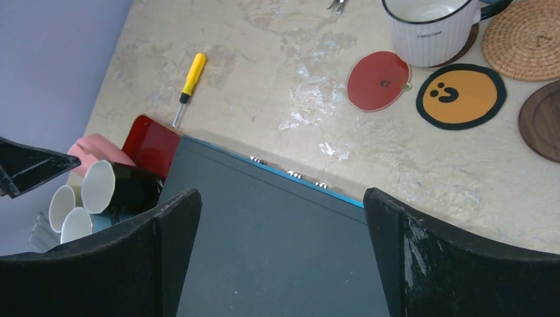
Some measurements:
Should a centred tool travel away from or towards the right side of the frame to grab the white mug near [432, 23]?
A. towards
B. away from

A

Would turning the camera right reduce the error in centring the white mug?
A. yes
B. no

A

